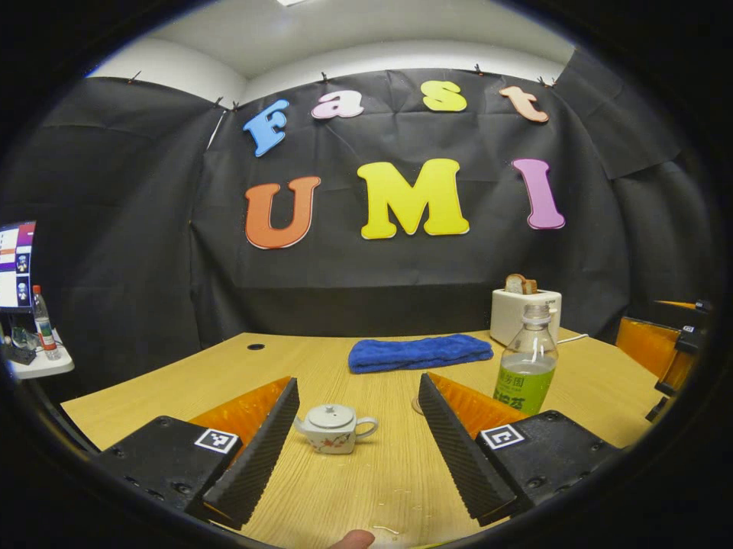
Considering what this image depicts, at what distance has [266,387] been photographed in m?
0.118

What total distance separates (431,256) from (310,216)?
421mm

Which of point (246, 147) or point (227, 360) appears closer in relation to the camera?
point (227, 360)

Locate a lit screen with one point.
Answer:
(10, 265)

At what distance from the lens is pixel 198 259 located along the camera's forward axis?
2.677ft

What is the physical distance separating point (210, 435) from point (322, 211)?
31.10 inches

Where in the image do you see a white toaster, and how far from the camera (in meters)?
(517, 313), 0.478 meters

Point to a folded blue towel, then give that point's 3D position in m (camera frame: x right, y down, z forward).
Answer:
(418, 353), at (0.114, 0.192, 0.492)

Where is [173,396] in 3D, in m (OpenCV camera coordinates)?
(-0.342, 0.248, 0.278)

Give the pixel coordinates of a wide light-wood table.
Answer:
(356,488)

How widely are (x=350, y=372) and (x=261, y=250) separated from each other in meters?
0.572

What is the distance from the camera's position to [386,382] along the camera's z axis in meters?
0.423

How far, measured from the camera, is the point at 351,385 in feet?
1.358

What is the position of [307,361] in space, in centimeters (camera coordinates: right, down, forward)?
(-14.2, 23.9, 54.7)

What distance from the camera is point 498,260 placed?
2.173 ft

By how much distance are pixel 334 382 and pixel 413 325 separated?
0.359 metres

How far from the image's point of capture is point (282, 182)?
820 mm

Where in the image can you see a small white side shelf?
(41, 368)

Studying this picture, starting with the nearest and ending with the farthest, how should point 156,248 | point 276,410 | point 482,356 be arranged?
point 276,410
point 482,356
point 156,248

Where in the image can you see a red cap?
(37, 290)

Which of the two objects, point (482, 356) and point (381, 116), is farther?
point (381, 116)

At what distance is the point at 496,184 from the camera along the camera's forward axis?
66.6cm

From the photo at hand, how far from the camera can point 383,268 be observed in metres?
0.728
